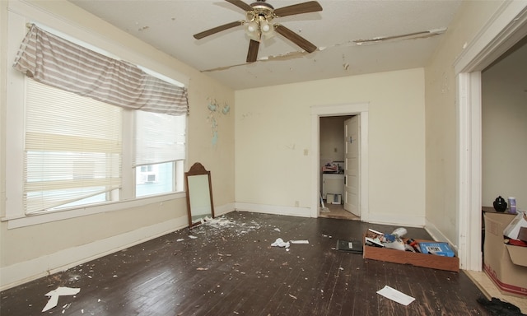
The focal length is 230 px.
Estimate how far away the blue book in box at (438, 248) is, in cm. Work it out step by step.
Edges: (418, 246), (453, 250)
True size ≈ 37.7 cm
Size in pixels = √((453 - 418)² + (250 - 246)²) = 35 px
Distance from the camera = focal length · true size / size in pixels = 230 · 37.7 / 35 = 247.7 cm
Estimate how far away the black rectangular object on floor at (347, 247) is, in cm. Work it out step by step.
Edges: (336, 244), (362, 248)
True size ≈ 33.6 cm
Size in pixels = √((362 - 336)² + (248 - 244)²) = 26 px
Distance from the camera = focal length · true size / size in pixels = 230 · 33.6 / 26 = 297.2 cm
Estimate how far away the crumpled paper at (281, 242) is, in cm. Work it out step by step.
Edges: (271, 243), (290, 245)
True size ≈ 24.3 cm
Size in pixels = √((290 - 271)² + (245 - 243)²) = 19 px
Distance from the camera = focal length · true size / size in pixels = 230 · 24.3 / 19 = 294.2 cm
